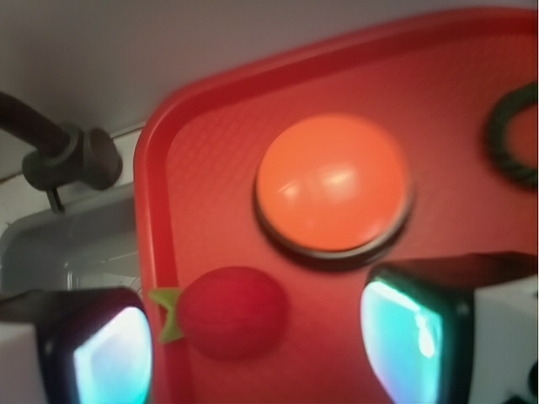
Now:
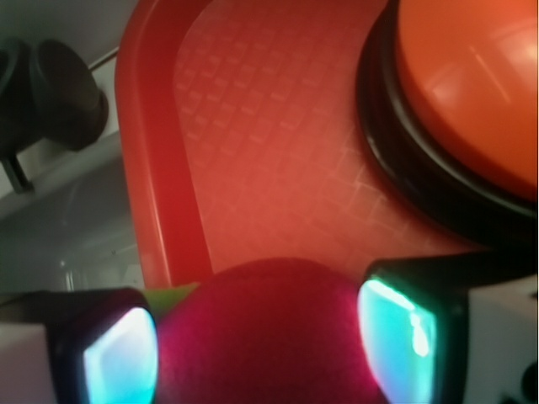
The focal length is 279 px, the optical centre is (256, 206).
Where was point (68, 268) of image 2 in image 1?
[70, 268]
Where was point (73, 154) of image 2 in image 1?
[96, 192]
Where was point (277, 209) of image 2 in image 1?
[213, 240]
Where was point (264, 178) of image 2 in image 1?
[208, 223]
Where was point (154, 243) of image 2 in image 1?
[148, 251]
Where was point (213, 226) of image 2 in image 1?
[179, 246]
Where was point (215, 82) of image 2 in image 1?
[189, 168]
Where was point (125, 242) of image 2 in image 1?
[116, 253]
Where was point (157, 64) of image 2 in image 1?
[158, 153]
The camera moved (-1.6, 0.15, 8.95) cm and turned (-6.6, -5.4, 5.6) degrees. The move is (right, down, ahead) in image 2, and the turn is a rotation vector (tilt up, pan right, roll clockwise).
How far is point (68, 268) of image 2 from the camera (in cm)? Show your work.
Same point in image 1: (70, 268)
Lens distortion: too large to triangulate
Estimated depth ≈ 18.8 cm
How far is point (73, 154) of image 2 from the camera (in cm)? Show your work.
Same point in image 1: (96, 192)
Lens distortion: too large to triangulate
Estimated depth ≈ 13.7 cm
